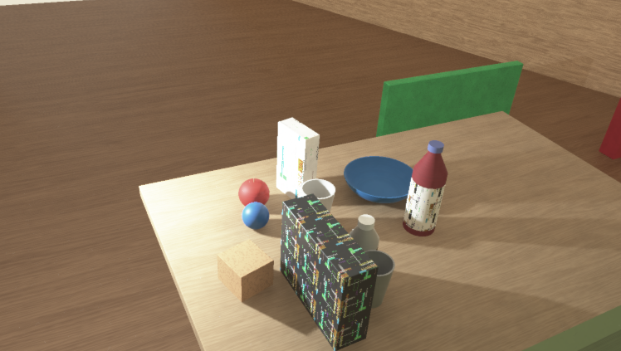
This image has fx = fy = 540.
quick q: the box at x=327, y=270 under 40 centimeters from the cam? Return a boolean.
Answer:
false
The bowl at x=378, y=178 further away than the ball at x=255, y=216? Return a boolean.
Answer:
true
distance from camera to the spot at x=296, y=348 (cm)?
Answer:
88.4
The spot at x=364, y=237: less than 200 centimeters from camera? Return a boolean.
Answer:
true
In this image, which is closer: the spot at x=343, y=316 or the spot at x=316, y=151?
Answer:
spot at x=343, y=316
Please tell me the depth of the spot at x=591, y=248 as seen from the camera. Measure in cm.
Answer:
114.1
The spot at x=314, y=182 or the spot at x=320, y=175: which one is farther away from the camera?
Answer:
spot at x=320, y=175
